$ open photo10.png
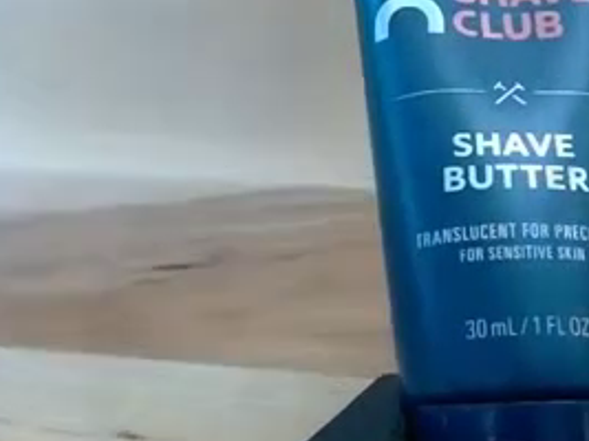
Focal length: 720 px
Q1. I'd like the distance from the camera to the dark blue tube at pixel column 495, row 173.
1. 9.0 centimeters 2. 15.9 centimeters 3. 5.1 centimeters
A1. 1

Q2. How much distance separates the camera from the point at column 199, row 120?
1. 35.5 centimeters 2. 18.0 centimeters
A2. 2

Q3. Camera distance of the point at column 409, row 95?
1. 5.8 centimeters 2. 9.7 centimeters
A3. 2

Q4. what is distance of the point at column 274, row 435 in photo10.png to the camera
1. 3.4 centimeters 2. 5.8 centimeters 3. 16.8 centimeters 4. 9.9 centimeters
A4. 3

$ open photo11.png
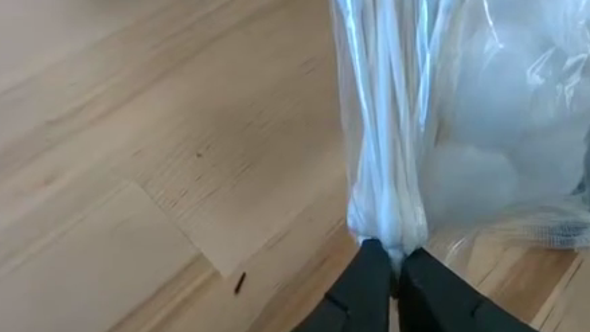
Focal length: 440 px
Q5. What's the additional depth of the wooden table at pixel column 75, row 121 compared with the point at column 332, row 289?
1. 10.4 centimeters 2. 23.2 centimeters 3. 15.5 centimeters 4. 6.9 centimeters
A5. 4

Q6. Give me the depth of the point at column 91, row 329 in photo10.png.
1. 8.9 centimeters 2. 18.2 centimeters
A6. 2

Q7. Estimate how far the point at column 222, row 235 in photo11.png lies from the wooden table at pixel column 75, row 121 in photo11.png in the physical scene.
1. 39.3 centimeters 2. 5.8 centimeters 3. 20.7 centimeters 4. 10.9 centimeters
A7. 2

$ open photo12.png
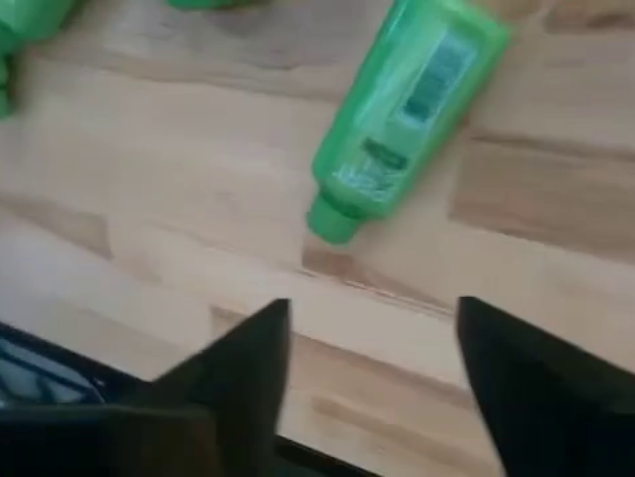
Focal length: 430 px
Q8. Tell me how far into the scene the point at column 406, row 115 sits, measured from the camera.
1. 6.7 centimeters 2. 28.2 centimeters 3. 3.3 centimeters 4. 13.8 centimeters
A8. 4

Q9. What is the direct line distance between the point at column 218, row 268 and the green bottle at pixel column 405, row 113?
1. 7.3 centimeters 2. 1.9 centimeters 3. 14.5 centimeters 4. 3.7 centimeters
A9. 3

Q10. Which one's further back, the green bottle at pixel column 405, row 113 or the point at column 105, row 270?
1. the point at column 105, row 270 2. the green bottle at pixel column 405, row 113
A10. 1

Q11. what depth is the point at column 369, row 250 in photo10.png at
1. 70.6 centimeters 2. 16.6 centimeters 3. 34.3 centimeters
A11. 2

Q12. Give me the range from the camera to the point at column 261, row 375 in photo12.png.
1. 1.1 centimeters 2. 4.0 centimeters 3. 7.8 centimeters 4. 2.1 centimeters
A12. 3

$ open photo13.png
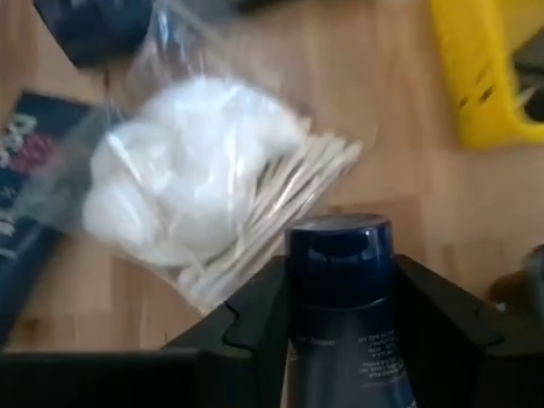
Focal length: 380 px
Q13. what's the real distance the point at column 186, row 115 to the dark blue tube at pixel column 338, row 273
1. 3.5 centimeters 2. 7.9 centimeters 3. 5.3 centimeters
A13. 2

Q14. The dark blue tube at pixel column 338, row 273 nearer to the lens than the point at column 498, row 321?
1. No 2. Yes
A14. 1

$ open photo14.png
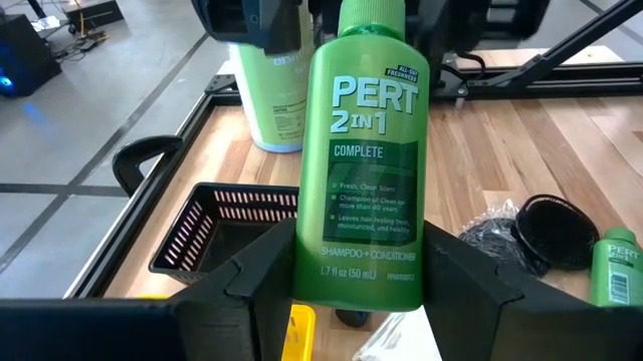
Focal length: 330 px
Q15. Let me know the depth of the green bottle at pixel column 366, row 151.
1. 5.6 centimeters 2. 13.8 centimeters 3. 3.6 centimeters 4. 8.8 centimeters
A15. 4

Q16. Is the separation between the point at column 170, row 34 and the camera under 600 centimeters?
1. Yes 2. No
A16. 1

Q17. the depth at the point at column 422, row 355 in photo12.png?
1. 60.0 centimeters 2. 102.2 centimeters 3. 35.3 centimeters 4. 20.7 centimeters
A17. 4

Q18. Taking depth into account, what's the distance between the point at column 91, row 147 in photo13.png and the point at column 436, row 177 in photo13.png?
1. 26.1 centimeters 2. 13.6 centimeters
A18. 2

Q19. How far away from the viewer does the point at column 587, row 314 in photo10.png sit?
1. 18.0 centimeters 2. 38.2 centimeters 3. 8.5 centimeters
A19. 3

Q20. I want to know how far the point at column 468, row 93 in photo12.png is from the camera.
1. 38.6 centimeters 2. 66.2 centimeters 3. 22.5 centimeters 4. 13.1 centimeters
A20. 4

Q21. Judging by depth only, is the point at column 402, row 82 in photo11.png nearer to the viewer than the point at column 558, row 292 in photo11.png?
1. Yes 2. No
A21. 1

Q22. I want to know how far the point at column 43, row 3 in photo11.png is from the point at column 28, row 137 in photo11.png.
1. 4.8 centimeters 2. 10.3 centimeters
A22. 1

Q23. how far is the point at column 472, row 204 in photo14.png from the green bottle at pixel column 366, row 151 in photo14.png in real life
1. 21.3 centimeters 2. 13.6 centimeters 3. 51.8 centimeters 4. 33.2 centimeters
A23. 4

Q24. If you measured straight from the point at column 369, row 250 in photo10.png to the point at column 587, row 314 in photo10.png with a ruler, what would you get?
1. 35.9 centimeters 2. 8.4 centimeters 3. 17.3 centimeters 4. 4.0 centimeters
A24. 2

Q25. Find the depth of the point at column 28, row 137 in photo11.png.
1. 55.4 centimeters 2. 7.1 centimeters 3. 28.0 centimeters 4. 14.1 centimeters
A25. 4

